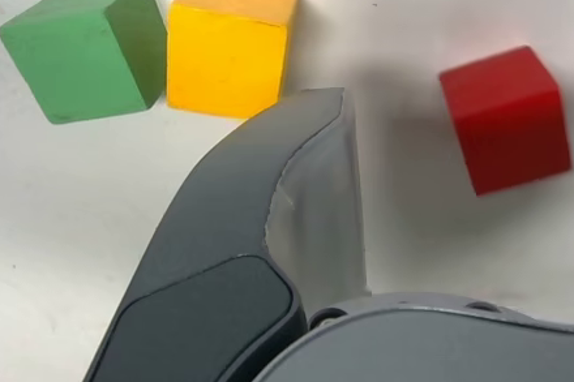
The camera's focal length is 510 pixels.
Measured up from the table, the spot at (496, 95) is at 3.0 centimeters.
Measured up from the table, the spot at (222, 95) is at 4.0 centimeters.
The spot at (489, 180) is 4.0 centimeters above the table.
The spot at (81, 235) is 0.0 centimeters above the table.
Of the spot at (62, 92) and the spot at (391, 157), the spot at (62, 92) is higher.
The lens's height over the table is 20.0 centimeters.
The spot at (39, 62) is 4.0 centimeters above the table.
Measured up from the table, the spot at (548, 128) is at 3.8 centimeters.
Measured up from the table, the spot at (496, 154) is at 3.9 centimeters.
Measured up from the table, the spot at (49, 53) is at 4.0 centimeters.
